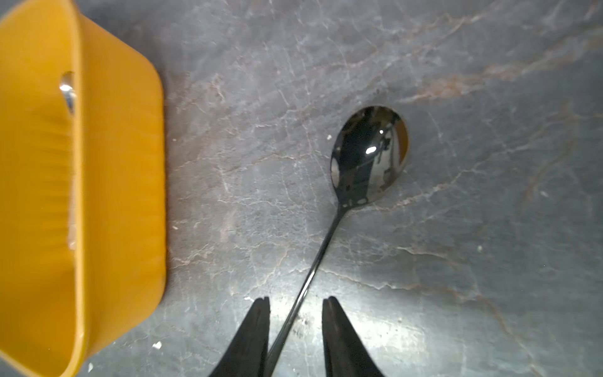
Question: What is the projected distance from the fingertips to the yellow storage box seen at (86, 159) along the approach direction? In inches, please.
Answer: Approximately 2.2 inches

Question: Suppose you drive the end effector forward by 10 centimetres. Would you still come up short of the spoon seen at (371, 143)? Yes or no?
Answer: No

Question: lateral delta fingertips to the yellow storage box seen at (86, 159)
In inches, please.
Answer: Left: 4.9 inches

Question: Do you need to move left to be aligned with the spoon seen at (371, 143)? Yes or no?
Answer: No

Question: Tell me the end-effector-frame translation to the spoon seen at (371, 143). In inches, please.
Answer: Right: 1.5 inches / up: 2.3 inches / forward: 1.7 inches

